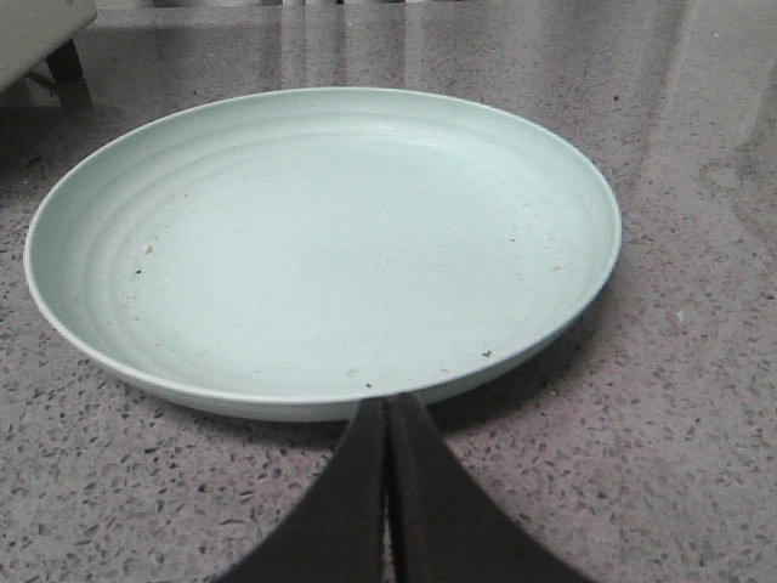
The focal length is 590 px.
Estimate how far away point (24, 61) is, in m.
0.30
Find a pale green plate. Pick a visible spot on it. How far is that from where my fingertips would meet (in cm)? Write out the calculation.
Where the fingertips would meet: pixel (396, 440), depth ≈ 11.7 cm
Pale green plate: pixel (323, 242), depth ≈ 23.4 cm
Forward = object depth - fingertip depth = 23.4 - 11.7 = 11.7 cm
Right of the fingertips ≈ -2.8 cm
Down from the fingertips ≈ -4.6 cm
Total distance = √(forward² + right² + down²) = √(11.7² + (-2.8)² + (-4.6)²) = 12.9 cm
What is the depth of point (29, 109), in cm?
34.8
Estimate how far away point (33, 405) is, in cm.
17.4
